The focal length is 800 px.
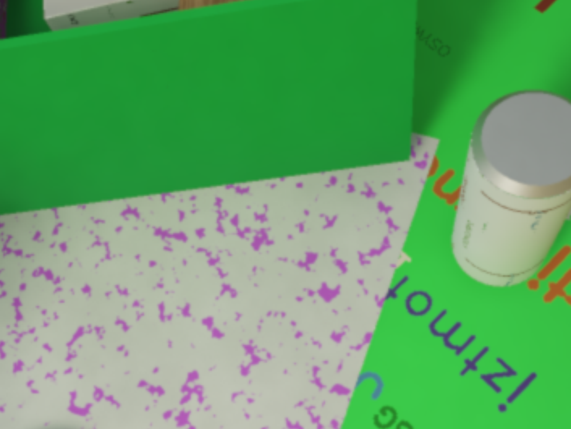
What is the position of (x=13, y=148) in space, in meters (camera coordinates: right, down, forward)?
(-0.152, -0.037, 0.441)

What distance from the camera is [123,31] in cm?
35.5

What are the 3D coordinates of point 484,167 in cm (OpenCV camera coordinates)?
(8.6, -2.0, 34.9)

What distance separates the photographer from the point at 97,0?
524mm

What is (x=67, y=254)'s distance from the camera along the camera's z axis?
1.653 ft

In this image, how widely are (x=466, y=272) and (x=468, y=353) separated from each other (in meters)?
0.047

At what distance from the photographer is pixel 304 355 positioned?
46.0cm

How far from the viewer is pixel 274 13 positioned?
0.353m

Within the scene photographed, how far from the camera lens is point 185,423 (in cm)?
45.3

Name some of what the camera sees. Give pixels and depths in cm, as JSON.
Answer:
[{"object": "can", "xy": [520, 183], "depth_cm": 34.2}]

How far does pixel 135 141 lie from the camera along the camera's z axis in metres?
0.446

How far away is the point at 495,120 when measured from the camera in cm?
35.4
